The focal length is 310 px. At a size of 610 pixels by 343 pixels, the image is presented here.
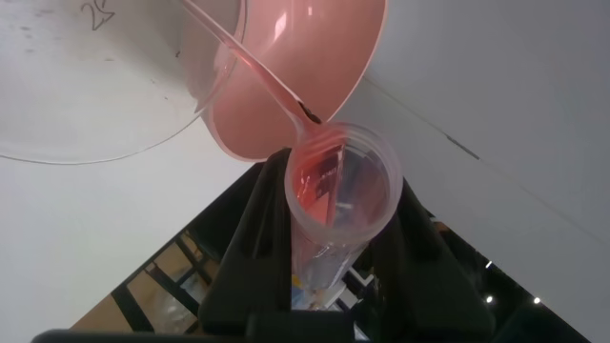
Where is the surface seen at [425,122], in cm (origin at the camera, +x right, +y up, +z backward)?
(15.5, 6.6, -38.8)

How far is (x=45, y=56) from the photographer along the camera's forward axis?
0.155 m

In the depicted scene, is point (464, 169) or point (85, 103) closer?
point (85, 103)

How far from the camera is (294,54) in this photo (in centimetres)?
26.1

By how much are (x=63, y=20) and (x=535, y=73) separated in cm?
30.7

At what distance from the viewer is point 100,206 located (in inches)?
9.74

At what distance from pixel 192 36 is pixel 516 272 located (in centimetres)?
52.3

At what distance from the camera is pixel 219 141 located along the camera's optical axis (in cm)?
18.4

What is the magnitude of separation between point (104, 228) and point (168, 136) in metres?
0.102

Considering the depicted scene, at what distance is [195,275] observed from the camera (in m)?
1.429

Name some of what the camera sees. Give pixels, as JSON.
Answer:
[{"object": "clear beaker", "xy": [86, 105]}, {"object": "thin red stream", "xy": [250, 70]}]

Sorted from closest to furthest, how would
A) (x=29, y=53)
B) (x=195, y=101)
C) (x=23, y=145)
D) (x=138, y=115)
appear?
(x=29, y=53)
(x=23, y=145)
(x=138, y=115)
(x=195, y=101)

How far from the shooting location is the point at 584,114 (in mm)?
229

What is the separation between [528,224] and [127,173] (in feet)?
1.436

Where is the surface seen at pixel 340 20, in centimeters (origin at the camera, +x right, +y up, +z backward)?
(2.9, 11.7, -23.2)

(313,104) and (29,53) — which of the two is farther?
(313,104)

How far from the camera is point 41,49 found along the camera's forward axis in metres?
0.152

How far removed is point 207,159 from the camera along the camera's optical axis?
1.011 ft
